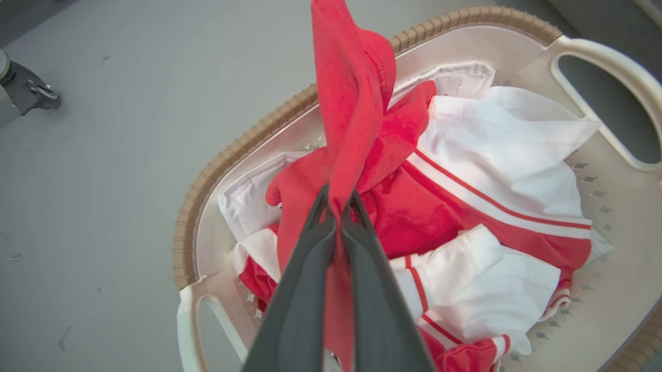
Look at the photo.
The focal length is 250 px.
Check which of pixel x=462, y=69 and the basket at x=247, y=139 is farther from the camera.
pixel x=462, y=69
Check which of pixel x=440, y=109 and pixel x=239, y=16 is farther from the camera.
pixel x=239, y=16
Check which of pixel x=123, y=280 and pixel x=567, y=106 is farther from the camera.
pixel x=123, y=280
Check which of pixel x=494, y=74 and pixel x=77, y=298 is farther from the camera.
pixel x=77, y=298
